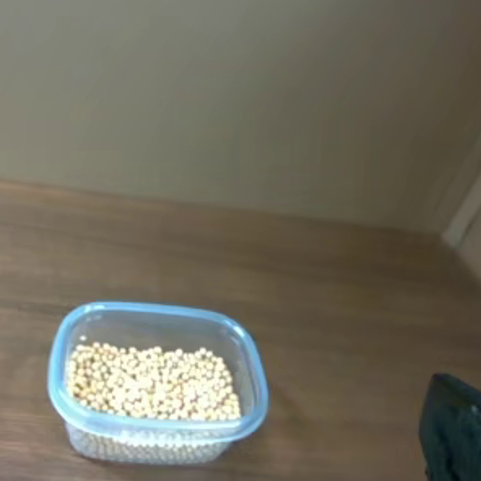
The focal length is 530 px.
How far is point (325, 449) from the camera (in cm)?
44.7
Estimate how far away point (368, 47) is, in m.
0.641
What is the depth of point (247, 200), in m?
0.751
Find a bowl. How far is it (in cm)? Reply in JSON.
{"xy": [111, 437], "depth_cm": 35.0}
